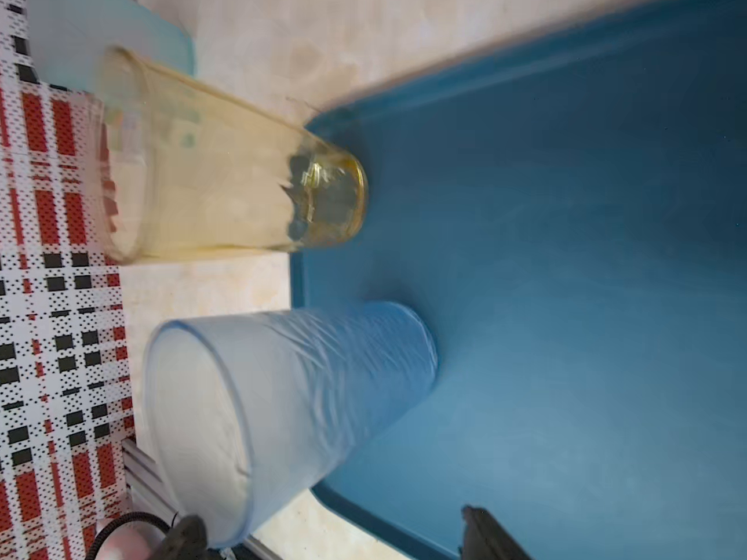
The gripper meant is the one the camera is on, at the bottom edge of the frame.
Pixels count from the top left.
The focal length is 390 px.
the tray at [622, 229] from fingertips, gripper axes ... 125 mm to the right; 47 mm up; 106 mm forward
